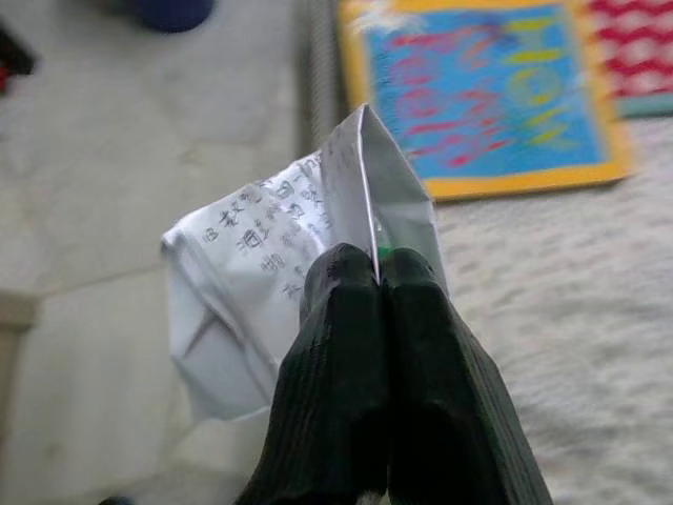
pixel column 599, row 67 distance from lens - 31.1 centimeters.
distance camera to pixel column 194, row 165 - 79.0 centimeters.
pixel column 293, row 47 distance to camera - 85.5 centimeters.
